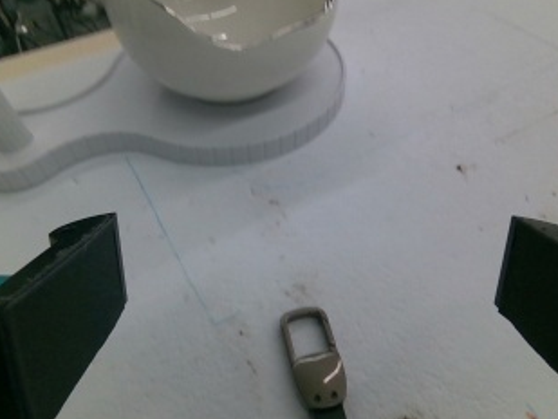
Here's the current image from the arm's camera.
Operator: Which of the point at column 389, row 192 and the grey metal clasp near column 313, row 354 is the camera farther from?
Robot: The point at column 389, row 192
Operator: Which is farther out, the white flat stand near column 159, row 141 or the point at column 363, row 279?
Robot: The white flat stand near column 159, row 141
Operator: Give me the range from the camera to the point at column 74, row 64.
Robot: Approx. 11.7 in
Operator: So how far is the white flat stand near column 159, row 141 from the grey metal clasp near column 313, row 354?
Robot: Approx. 6.0 in
Operator: How far is the point at column 540, row 62 from where the picture was taken?
Robot: Approx. 12.0 in
Operator: In this picture, how far from the camera is the point at column 179, row 392?
Robot: Approx. 6.3 in
Operator: What is the depth value of the point at column 69, row 85?
Robot: Approx. 10.8 in
Operator: In this image, is the point at column 152, row 307 over 3 in away from the camera? Write 1 for yes and 0 for no.
Robot: 1
